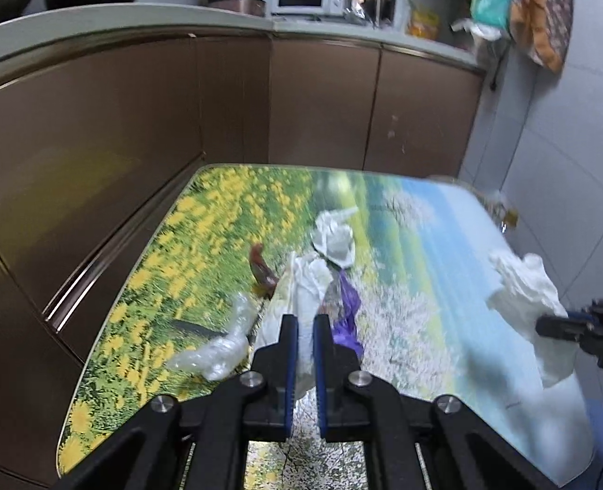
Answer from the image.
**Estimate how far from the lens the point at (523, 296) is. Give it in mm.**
172 millimetres

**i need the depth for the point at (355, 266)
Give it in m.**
0.36 metres

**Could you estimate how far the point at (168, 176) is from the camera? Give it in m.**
0.58 metres

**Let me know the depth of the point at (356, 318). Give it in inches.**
12 inches

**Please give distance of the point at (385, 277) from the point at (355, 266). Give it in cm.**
4 centimetres

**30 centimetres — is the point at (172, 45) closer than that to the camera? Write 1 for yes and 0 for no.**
0

